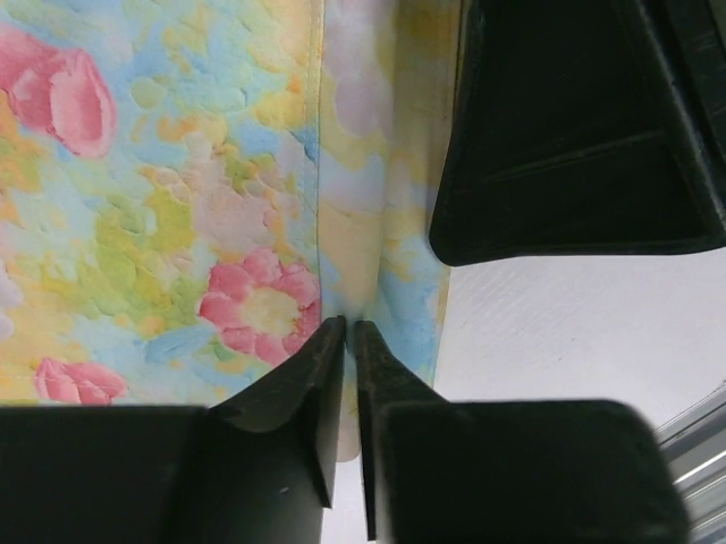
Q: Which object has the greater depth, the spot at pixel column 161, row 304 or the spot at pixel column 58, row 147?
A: spot at pixel column 161, row 304
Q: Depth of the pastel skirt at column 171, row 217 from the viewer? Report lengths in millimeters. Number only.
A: 138
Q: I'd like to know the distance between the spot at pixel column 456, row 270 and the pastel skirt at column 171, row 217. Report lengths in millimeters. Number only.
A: 99
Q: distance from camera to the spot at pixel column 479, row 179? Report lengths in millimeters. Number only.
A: 111
